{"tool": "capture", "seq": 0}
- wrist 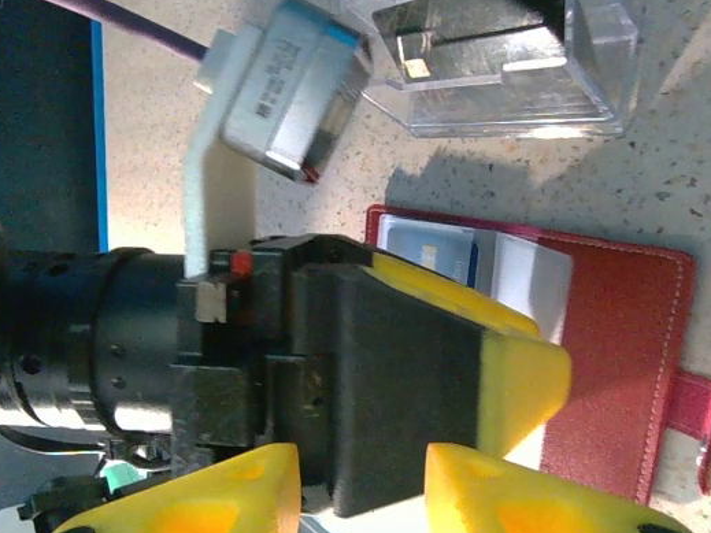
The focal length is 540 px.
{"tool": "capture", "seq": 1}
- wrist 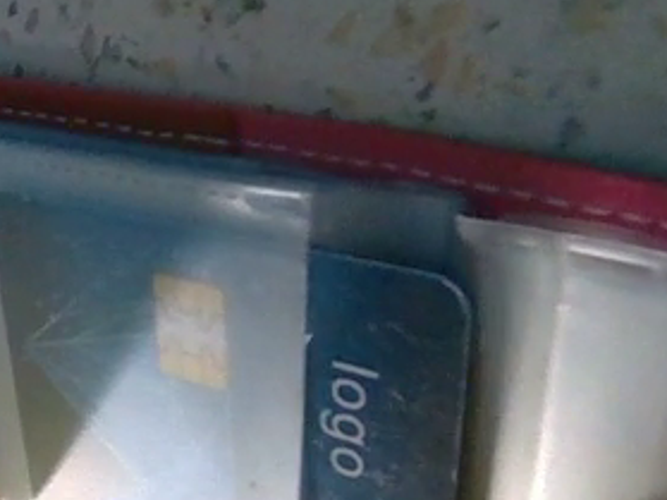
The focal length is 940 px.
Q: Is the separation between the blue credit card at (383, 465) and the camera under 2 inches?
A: no
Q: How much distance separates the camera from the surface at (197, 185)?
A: roughly 3.4 inches
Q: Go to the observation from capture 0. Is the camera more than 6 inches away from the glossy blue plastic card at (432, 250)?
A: yes
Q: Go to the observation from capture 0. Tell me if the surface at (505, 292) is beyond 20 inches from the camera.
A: no
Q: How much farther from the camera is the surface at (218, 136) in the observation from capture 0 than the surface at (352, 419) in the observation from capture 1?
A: 1.8 inches
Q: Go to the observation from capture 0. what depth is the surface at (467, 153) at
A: roughly 9.6 inches
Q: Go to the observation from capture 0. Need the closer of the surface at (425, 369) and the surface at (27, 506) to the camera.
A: the surface at (425, 369)
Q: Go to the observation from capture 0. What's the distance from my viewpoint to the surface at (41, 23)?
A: roughly 25.3 inches
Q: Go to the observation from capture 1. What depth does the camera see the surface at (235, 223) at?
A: roughly 3.4 inches
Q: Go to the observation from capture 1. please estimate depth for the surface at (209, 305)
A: roughly 3.6 inches
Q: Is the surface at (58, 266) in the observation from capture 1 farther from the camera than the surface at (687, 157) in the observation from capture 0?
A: no
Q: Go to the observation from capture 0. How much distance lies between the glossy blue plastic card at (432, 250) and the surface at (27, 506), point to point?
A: roughly 15.3 inches
